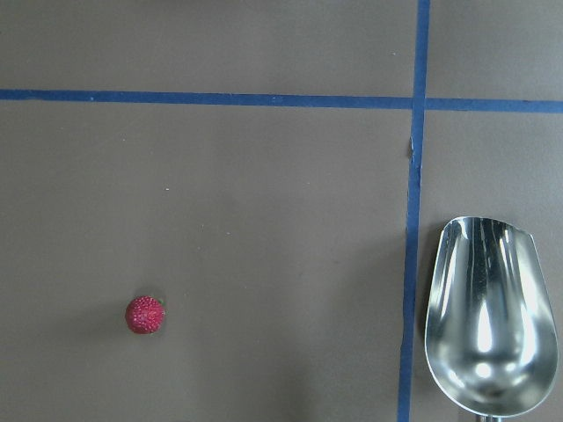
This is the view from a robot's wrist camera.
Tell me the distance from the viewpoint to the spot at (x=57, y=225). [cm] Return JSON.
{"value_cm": 36.8}
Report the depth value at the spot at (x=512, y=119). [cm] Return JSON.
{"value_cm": 33.8}
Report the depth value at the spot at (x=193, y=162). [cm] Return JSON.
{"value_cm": 35.8}
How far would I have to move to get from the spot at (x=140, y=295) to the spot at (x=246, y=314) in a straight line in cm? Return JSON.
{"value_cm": 9.7}
